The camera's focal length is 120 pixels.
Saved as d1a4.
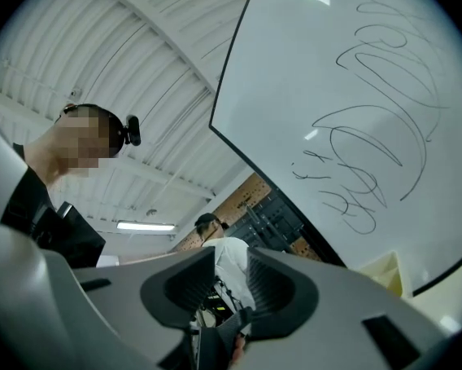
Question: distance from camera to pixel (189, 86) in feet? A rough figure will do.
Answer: It's about 4 feet away.

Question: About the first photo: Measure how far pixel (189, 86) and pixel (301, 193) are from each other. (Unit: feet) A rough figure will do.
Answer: Around 6 feet, point to point.

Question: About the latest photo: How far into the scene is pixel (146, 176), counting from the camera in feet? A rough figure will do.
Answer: Roughly 5 feet.

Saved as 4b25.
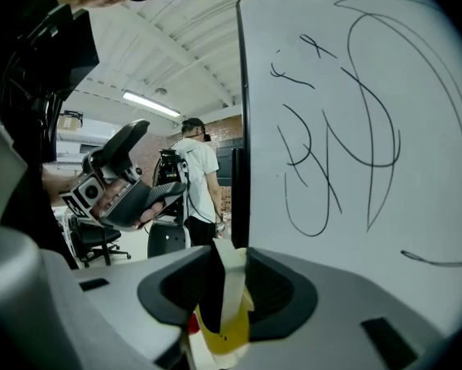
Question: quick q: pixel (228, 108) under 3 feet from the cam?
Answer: no

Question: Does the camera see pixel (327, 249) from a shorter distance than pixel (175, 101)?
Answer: yes

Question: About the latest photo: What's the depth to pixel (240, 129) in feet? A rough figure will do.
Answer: Its depth is about 8 feet.

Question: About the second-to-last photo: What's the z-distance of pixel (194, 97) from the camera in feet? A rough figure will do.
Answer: It's about 5 feet away.

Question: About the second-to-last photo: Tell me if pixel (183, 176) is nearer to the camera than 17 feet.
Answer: yes

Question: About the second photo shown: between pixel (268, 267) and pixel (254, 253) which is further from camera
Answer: It's pixel (254, 253).

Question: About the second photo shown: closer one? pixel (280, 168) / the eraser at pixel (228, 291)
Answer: The eraser at pixel (228, 291) is closer to the camera.

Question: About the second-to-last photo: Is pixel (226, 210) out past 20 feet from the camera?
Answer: no

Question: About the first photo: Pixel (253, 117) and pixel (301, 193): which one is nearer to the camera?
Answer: Pixel (301, 193) is in front.

